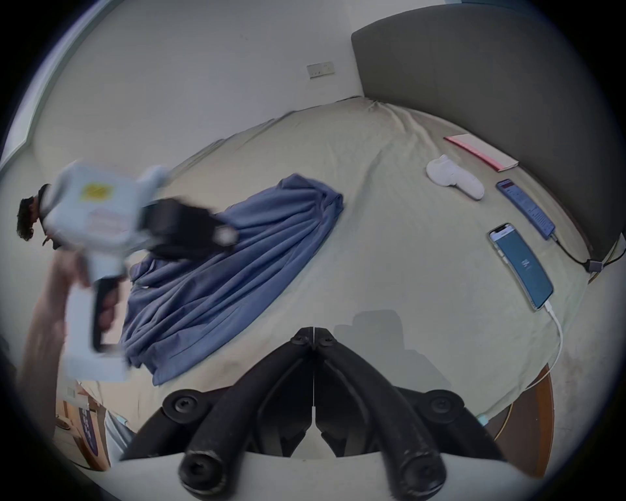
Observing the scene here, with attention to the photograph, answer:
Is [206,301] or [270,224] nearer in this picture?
[206,301]

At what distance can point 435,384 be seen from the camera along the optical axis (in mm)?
131

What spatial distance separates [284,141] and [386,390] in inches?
29.65

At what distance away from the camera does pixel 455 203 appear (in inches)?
10.39

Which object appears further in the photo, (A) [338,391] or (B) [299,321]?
(B) [299,321]

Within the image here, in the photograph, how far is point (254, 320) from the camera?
0.230 meters

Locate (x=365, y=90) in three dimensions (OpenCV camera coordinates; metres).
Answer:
(0.349, -1.079, 0.907)

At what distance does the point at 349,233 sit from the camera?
0.922 feet

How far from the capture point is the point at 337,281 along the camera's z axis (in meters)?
0.237

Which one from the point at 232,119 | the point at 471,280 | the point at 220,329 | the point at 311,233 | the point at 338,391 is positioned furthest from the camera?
the point at 232,119

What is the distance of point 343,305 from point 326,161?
0.372 metres

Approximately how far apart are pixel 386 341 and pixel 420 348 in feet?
0.130

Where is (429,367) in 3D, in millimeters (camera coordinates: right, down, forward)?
(122, 122, 145)

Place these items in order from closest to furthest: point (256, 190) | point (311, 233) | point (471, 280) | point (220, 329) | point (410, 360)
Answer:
point (410, 360) < point (471, 280) < point (220, 329) < point (311, 233) < point (256, 190)

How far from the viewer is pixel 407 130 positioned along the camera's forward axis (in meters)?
0.480

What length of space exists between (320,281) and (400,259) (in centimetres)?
11.2

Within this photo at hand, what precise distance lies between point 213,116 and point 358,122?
99.8cm

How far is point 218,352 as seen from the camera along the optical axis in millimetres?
210

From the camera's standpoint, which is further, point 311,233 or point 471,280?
point 311,233

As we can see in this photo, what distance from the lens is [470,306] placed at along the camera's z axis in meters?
0.165

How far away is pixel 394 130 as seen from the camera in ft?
1.634

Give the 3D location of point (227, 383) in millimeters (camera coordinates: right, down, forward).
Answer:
(-109, 169, 181)

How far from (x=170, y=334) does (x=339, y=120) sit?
881 millimetres
